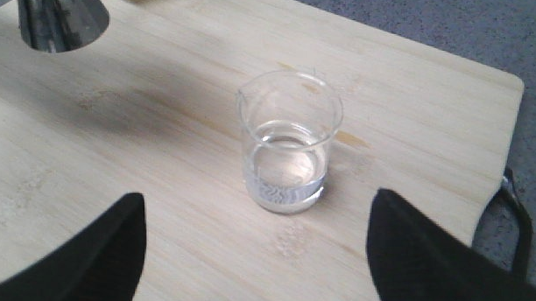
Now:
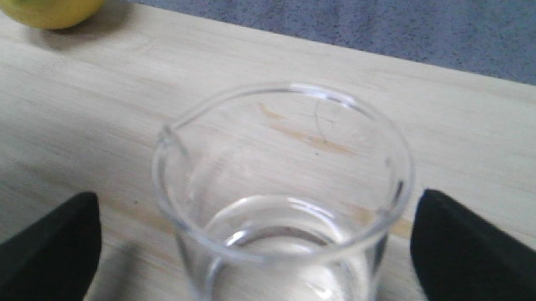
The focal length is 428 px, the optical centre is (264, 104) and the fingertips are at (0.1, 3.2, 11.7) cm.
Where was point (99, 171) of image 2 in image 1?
[181, 96]
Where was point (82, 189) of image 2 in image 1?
[173, 106]
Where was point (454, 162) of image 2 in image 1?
[390, 105]
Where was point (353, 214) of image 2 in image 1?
[319, 129]
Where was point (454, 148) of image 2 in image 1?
[393, 96]
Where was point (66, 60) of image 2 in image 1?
[144, 13]
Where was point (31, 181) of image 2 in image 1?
[143, 100]
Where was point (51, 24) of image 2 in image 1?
out of view
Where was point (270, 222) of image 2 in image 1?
[281, 133]
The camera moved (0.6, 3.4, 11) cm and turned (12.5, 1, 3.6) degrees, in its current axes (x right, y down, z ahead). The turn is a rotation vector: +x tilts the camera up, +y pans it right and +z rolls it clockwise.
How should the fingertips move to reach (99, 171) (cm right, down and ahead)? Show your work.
Same point in image 1: (181, 96)
Lens distortion: small
With the camera's turn undone = (181, 96) rotated by (-12.5, -1, -3.6) degrees = (174, 196)
Disparity in x = 174 - 99 = 75 px
Pixels from centre = 174 - 264 = -90 px
Depth = (focal length * move right - pixels from centre * move ahead) / disparity = (428 * 0.6 - (-90) * 11) / 75 = (256.8 - (-990)) / 75 = 1246.8 / 75 = 16.6 cm
Right of the camera = (x - centre x) * depth / focal length = (99 - 264) * 16.6 / 428 = -6.4 cm
Down from the camera = (y - centre y) * depth / focal length = (171 - 104) * 16.6 / 428 = 2.6 cm
From the fingertips = (right, down, depth) - fingertips = (-6.4, 2.6, 16.6) - (0.1, 3.2, 11.7) = (-6.5, -0.6, 4.9) cm
Is that point where the fingertips would close? no
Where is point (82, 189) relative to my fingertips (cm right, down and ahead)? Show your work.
Same point in image 1: (173, 106)
Lens distortion: small
With the camera's turn undone = (173, 106) rotated by (-12.5, -1, -3.6) degrees = (166, 207)
Disparity in x = 166 - 82 = 84 px
Pixels from centre = 166 - 264 = -98 px
Depth = (focal length * move right - pixels from centre * move ahead) / disparity = (428 * 0.6 - (-98) * 11) / 84 = (256.8 - (-1078)) / 84 = 1334.8 / 84 = 15.9 cm
Right of the camera = (x - centre x) * depth / focal length = (82 - 264) * 15.9 / 428 = -6.8 cm
Down from the camera = (y - centre y) * depth / focal length = (189 - 104) * 15.9 / 428 = 3.2 cm
From the fingertips = (right, down, depth) - fingertips = (-6.8, 3.2, 15.9) - (0.1, 3.2, 11.7) = (-6.9, 0.0, 4.2) cm
Is that point where the fingertips would close? no
